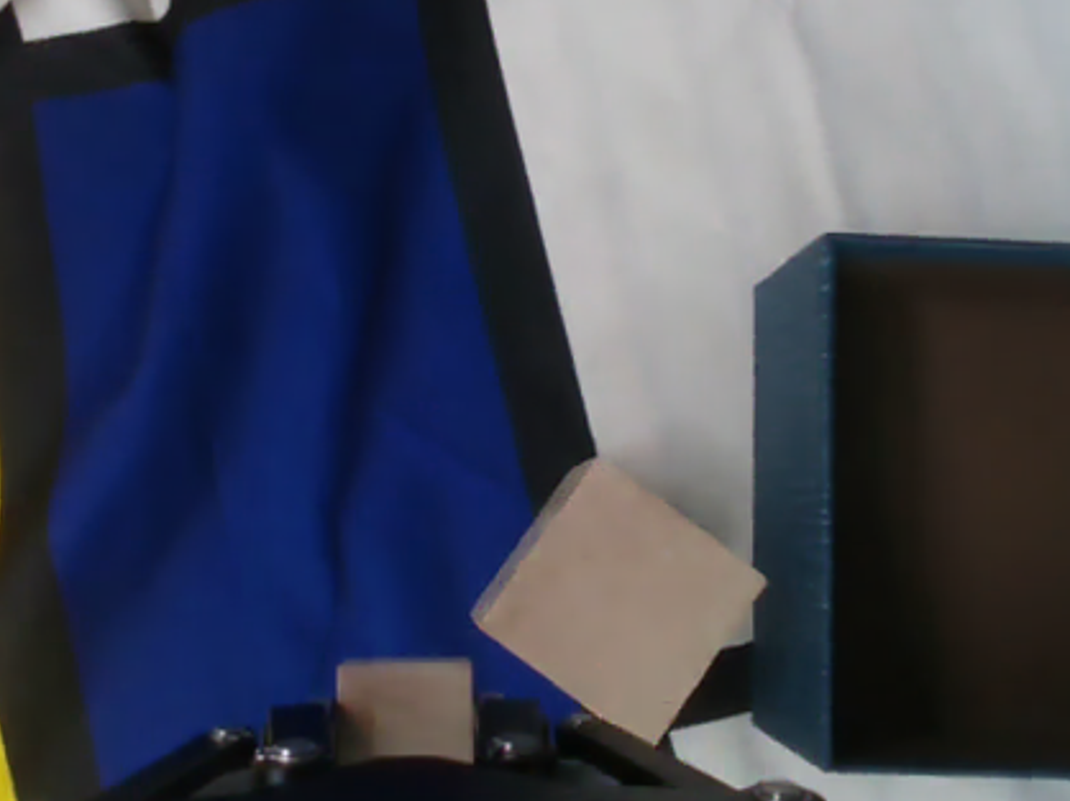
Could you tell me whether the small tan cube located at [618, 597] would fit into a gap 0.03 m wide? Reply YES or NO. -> NO
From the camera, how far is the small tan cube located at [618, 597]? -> 32.6 cm from the camera.
